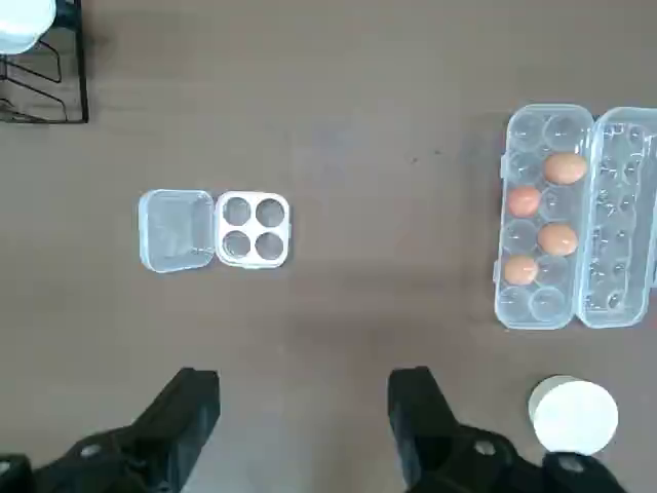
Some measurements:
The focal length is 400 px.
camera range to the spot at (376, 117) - 56 centimetres.
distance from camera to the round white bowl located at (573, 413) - 58 centimetres.
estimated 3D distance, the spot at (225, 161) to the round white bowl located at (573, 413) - 63 centimetres.
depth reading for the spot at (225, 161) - 57 centimetres.
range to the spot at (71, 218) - 59 centimetres.
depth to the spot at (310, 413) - 62 centimetres.
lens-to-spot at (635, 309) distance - 57 centimetres.
